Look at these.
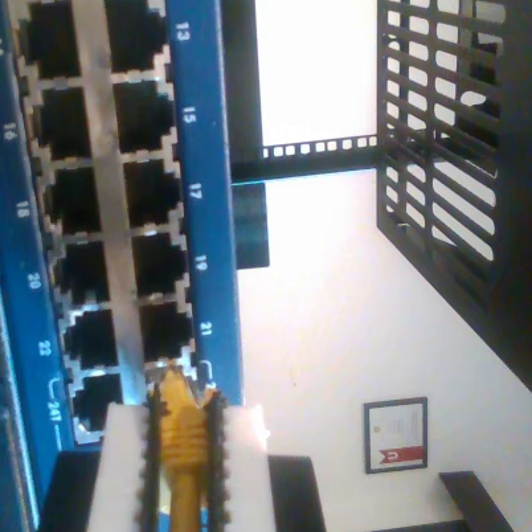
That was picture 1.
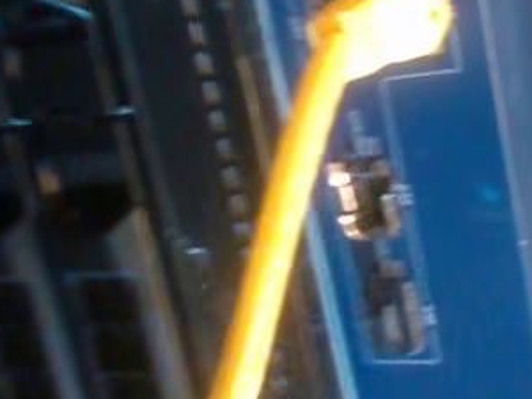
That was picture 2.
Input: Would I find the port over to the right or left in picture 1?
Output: Left
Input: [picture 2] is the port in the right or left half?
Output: Right
